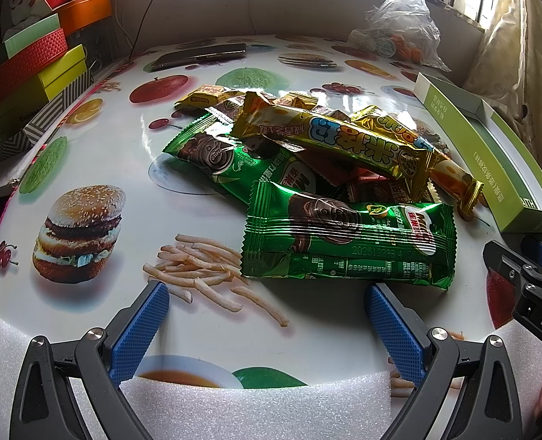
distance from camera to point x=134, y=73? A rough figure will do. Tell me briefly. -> The camera's distance to point x=134, y=73 comes out to 307 millimeters.
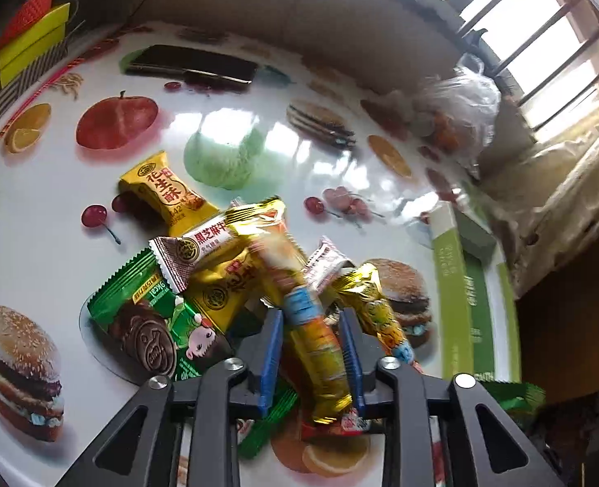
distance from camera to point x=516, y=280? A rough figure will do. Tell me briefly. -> The camera's distance to point x=516, y=280 comes out to 529 millimeters.
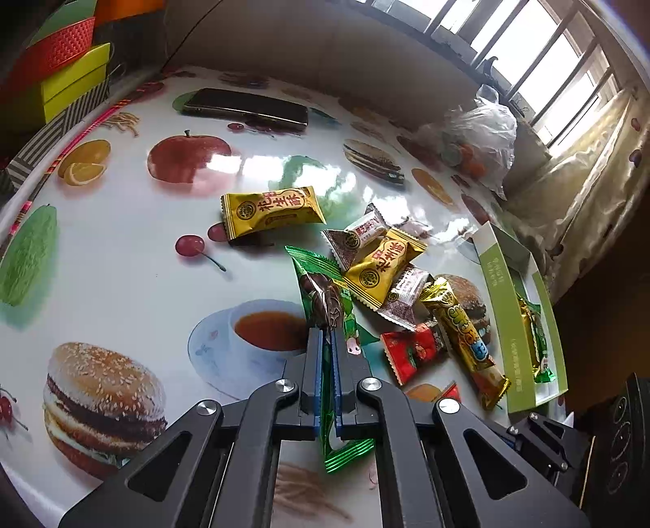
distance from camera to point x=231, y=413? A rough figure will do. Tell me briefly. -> The camera's distance to point x=231, y=413 comes out to 67 millimeters.
